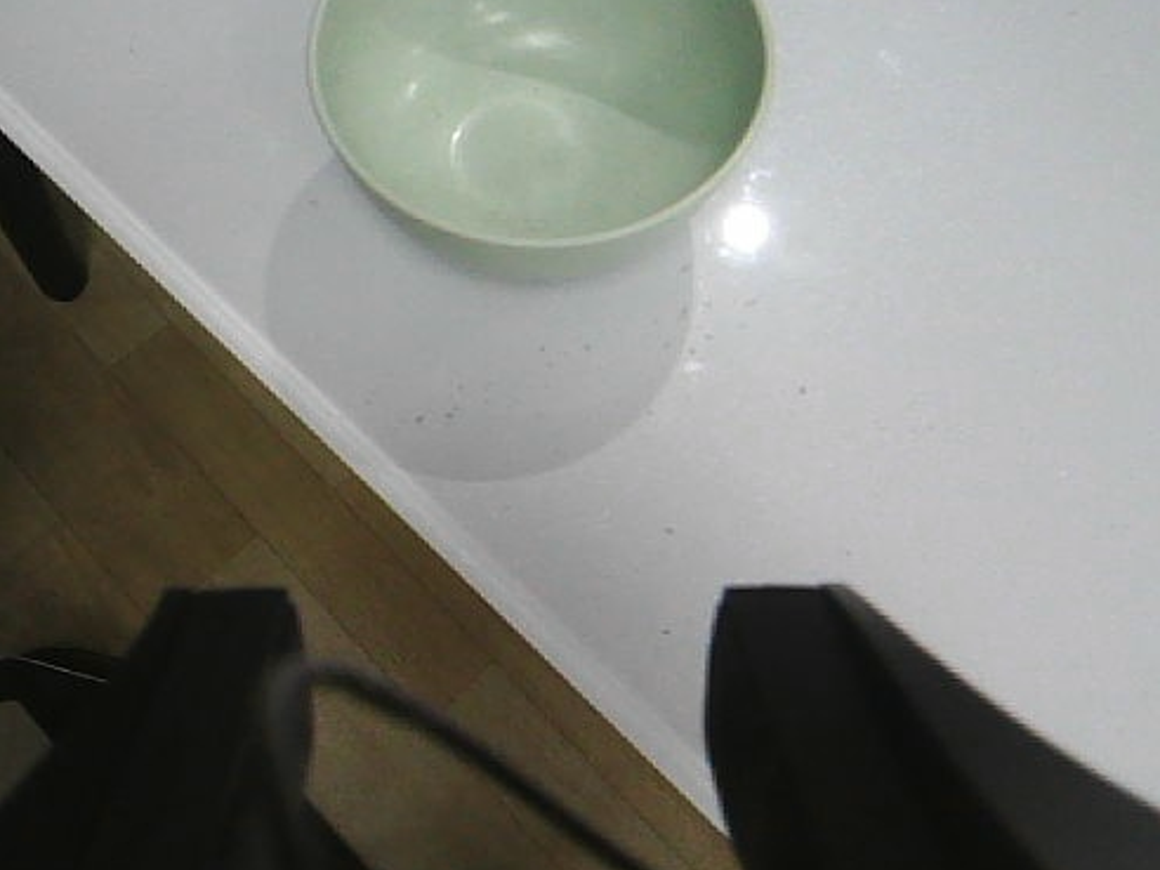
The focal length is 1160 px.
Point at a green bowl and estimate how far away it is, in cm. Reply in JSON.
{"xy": [538, 48], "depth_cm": 38.3}
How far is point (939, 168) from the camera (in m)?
0.383
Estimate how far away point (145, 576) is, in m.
1.135
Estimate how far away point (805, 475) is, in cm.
33.8
